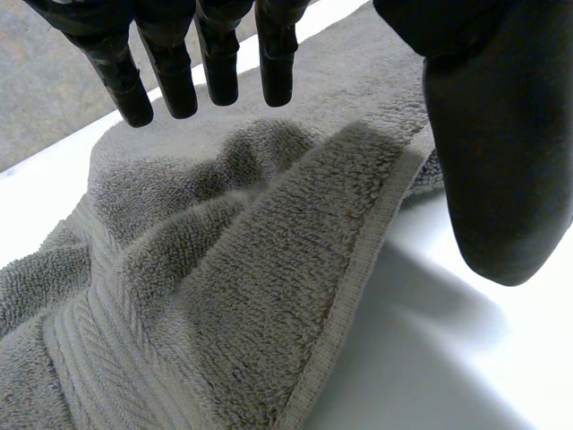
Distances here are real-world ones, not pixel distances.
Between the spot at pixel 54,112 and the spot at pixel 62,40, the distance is 12.1 centimetres.
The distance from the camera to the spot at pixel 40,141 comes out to 62.8 centimetres.
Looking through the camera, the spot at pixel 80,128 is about 64.4 centimetres away.
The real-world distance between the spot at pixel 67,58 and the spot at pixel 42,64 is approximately 4.0 centimetres.
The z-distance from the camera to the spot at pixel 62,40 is 58.1 centimetres.
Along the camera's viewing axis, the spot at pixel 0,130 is 59.6 centimetres out.
